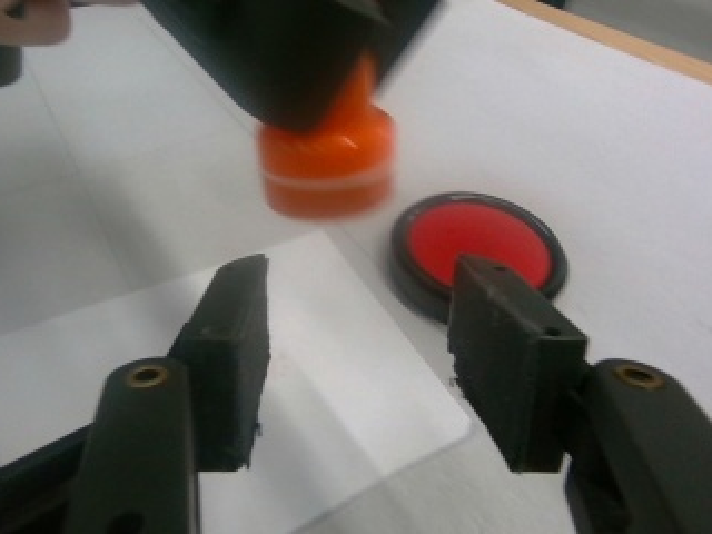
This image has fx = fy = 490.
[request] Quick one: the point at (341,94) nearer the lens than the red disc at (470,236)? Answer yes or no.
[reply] Yes
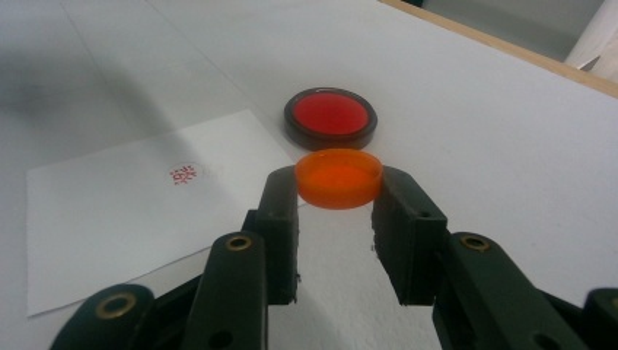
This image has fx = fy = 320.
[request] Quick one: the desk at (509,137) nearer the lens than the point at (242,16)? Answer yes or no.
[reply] Yes
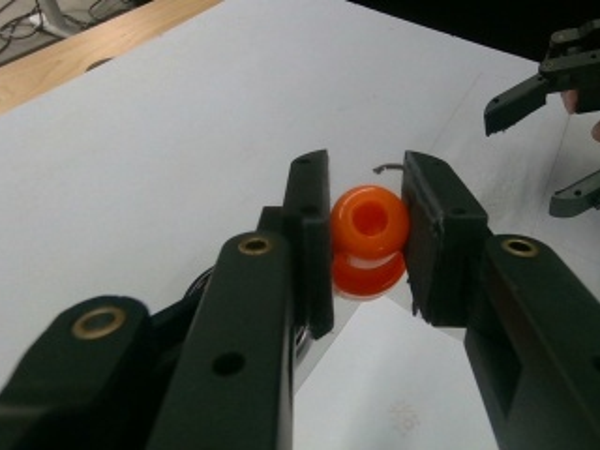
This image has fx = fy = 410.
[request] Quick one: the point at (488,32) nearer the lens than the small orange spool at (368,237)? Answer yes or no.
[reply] No
